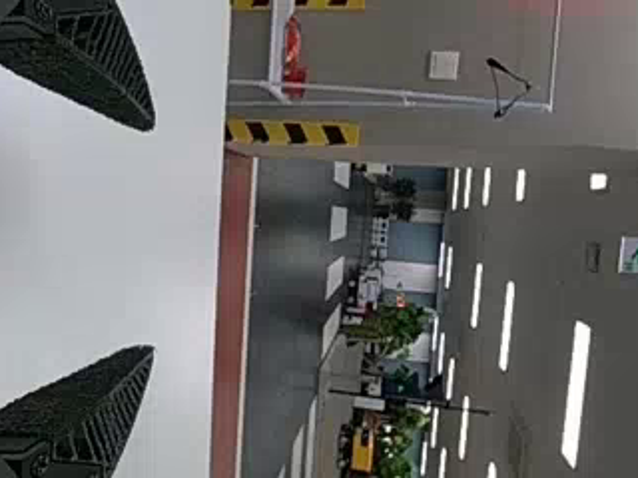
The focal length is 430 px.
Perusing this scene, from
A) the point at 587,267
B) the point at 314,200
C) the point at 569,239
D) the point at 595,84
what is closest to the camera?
the point at 595,84

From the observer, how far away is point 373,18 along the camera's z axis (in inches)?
77.37

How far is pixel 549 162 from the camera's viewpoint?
87.78 inches

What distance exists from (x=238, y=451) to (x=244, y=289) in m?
1.228

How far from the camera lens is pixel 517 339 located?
5.617 metres

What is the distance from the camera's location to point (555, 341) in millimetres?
4307

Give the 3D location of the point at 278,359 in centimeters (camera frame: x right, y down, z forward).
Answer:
(-39.6, 117.4, 421.5)

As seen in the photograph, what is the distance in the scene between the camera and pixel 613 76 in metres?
1.784

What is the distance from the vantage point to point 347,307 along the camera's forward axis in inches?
363.85

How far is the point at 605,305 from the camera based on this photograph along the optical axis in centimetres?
336.4

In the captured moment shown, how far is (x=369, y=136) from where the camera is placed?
199.4cm

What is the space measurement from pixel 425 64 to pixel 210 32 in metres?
1.694

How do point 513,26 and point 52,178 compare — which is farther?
point 513,26

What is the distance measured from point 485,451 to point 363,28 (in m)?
6.518

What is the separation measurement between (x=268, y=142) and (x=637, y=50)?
1.648 m

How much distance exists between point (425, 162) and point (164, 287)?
2.357 metres

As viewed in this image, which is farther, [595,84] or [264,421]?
[264,421]

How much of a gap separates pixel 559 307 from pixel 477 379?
12.309 feet

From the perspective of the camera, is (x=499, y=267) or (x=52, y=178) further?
(x=499, y=267)

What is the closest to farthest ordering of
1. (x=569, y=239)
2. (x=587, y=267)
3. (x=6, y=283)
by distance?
(x=6, y=283) → (x=587, y=267) → (x=569, y=239)

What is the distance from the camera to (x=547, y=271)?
4727 millimetres

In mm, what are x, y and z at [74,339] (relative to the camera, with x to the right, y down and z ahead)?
(-167, 69, 296)

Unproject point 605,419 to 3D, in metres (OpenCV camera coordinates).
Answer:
(2.148, 1.355, 3.182)
